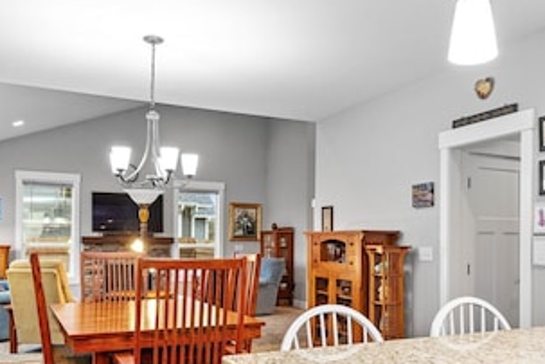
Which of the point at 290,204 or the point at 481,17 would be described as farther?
the point at 290,204

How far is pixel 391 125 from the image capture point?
17.0 ft

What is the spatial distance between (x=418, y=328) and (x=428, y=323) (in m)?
0.17

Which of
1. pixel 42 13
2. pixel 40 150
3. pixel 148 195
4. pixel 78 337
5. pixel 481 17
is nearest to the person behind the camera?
pixel 481 17

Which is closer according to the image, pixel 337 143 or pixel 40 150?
pixel 337 143

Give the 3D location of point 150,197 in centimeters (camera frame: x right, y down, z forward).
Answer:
(-112, 16, 535)

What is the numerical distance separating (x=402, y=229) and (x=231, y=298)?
8.34 feet

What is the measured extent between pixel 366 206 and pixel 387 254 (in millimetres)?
912

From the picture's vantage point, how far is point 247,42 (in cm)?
408

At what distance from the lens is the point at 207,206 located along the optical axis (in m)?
10.5

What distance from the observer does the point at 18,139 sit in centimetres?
947

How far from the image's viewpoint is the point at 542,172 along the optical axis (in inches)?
137

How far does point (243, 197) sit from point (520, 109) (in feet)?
24.1

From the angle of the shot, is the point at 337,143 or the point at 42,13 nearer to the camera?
the point at 42,13

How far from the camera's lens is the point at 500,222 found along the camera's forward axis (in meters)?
4.55

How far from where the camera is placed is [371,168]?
18.0 feet

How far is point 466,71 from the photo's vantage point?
425 centimetres

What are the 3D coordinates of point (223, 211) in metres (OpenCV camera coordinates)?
(-0.88, 0.58, 10.52)

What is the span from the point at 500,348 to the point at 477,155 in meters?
3.07

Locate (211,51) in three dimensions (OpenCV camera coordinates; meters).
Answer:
(-0.43, -0.92, 4.27)

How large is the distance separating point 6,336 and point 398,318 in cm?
440

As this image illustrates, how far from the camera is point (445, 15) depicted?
3560 mm

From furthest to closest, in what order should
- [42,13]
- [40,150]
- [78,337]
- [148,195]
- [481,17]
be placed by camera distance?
[40,150] → [148,195] → [42,13] → [78,337] → [481,17]
